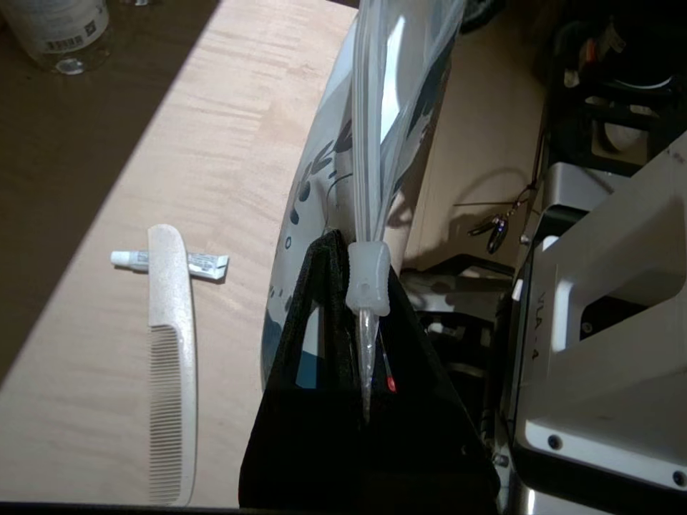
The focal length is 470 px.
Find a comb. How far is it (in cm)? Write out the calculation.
Location: (170, 357)
Edges: (149, 365), (196, 365)
Size in the image = 196 − 149 = 47 px
True size ≈ 2.9 cm
Distance = focal length × true size / size in the image = 470 × 2.9 / 47 = 29.0 cm
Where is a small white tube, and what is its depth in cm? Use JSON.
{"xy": [202, 265], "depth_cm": 29.7}
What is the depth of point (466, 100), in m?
1.41
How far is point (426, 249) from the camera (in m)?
1.20
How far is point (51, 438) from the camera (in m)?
0.26
